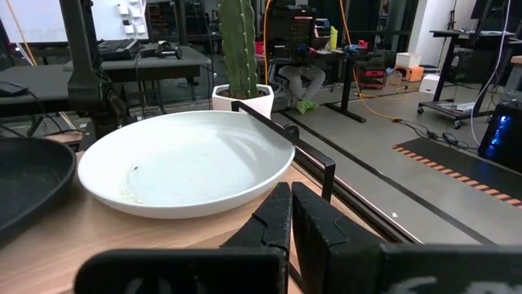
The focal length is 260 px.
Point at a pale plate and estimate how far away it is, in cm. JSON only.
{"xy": [188, 164], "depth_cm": 27.0}
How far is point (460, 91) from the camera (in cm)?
362.0
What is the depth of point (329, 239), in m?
0.062
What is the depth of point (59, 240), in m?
0.182
